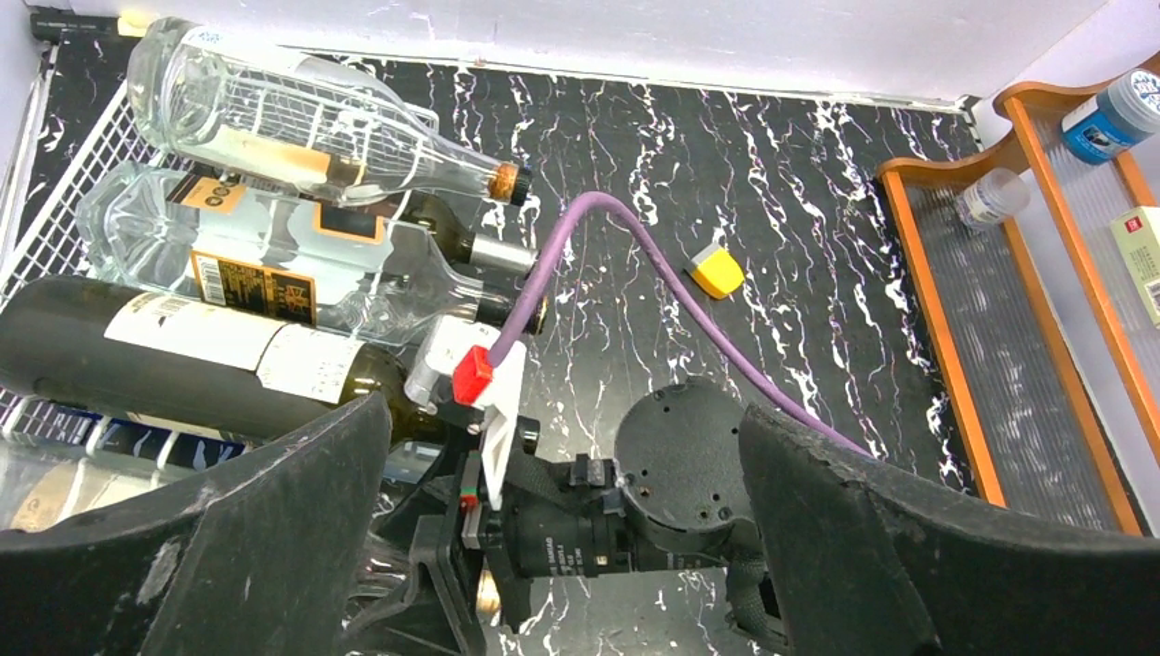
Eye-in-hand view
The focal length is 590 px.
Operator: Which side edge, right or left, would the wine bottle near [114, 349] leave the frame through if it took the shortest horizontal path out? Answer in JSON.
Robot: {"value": "left"}
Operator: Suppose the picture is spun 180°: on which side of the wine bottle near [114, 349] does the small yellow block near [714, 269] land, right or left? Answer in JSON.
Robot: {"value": "left"}
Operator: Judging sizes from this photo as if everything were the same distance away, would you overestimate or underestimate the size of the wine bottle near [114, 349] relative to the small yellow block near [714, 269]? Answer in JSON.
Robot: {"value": "overestimate"}
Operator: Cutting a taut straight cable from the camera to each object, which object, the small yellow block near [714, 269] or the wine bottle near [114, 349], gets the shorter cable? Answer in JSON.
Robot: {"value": "the wine bottle"}
